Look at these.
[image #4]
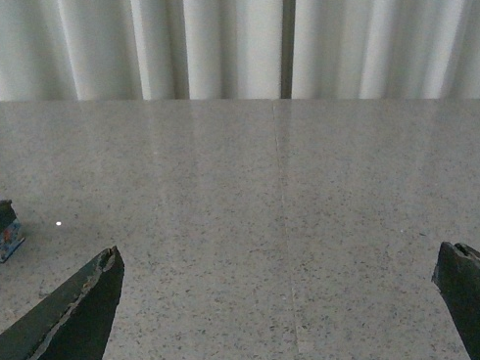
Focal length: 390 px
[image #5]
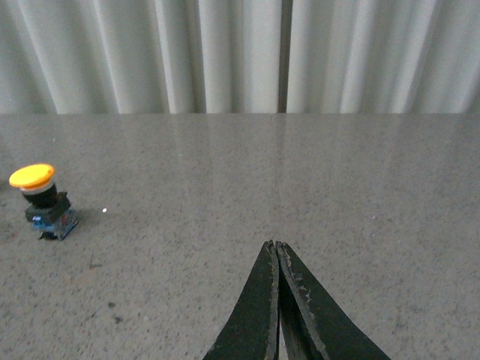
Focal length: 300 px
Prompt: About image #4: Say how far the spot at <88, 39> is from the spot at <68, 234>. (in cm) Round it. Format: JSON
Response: {"result_cm": 41}

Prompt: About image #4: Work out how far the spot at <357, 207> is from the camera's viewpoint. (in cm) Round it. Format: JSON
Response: {"result_cm": 40}

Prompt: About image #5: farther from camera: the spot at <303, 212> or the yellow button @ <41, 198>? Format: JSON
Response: {"result": "spot at <303, 212>"}

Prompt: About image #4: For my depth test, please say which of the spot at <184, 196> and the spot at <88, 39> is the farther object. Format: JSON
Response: {"result": "spot at <88, 39>"}

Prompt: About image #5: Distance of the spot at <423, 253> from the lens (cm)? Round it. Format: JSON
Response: {"result_cm": 30}

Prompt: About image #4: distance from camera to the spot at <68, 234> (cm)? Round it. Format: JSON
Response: {"result_cm": 36}

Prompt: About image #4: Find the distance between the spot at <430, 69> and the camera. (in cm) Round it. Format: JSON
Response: {"result_cm": 66}

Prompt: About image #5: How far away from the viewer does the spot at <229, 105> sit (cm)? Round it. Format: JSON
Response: {"result_cm": 68}

